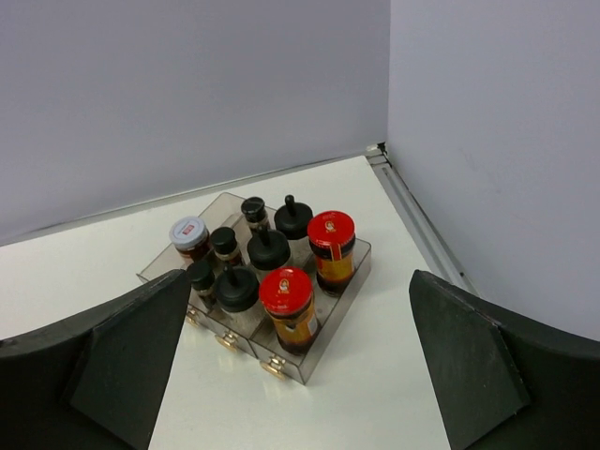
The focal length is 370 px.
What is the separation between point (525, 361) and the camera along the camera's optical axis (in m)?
0.07

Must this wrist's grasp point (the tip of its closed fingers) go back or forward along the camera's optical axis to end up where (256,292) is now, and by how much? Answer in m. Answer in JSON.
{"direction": "forward", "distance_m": 0.346}

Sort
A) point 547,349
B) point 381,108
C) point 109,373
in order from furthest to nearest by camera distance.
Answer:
point 381,108 > point 109,373 > point 547,349

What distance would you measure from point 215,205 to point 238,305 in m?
0.29

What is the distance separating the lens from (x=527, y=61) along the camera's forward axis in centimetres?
37.0

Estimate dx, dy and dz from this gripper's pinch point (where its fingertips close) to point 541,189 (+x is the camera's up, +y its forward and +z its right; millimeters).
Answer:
(57, 248, 265)

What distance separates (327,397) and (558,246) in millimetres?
330

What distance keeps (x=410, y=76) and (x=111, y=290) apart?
2.167ft

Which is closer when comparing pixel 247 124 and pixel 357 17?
pixel 357 17

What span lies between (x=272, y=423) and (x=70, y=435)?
453 millimetres

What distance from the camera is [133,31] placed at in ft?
1.96

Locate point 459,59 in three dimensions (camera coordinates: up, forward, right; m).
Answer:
(0.217, 0.484, 0.216)

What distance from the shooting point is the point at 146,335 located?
4.34 inches

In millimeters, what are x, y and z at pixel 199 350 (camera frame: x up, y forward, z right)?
(-193, 560, -148)

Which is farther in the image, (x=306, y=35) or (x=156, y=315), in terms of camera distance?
(x=306, y=35)

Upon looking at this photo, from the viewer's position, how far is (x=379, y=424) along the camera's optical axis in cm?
45.5

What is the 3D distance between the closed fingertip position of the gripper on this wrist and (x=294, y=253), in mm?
424

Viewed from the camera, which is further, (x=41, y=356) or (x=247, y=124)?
(x=247, y=124)

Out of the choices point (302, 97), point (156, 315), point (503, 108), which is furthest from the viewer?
point (302, 97)

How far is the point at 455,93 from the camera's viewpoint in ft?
1.70

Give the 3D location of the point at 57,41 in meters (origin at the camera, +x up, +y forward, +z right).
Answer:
(0.291, 0.584, -0.383)

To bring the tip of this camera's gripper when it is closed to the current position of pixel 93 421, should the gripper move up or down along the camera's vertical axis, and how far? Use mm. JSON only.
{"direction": "down", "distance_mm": 24}

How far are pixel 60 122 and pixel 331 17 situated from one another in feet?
1.74

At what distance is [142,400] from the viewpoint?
10.8cm

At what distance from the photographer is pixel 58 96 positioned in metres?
0.65

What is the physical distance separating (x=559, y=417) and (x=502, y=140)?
44.9cm

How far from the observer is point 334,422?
0.46 metres
